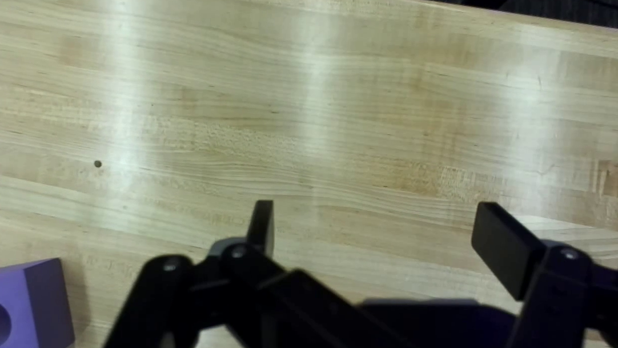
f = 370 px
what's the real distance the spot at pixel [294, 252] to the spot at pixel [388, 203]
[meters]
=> The distance separating the spot at pixel [294, 252] and the spot at pixel [388, 203] is roughly 0.088 meters.
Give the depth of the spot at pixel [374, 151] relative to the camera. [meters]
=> The spot at pixel [374, 151] lies at roughly 0.302 meters from the camera.
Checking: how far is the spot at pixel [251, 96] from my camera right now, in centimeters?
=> The z-distance from the camera to the spot at pixel [251, 96] is 30.8 centimeters.
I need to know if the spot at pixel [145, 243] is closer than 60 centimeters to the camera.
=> yes
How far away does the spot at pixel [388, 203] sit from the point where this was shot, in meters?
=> From the viewpoint of this photo, the spot at pixel [388, 203] is 0.302 meters away.
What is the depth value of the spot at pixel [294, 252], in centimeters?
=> Along the camera's viewing axis, the spot at pixel [294, 252] is 30.8 centimeters out.
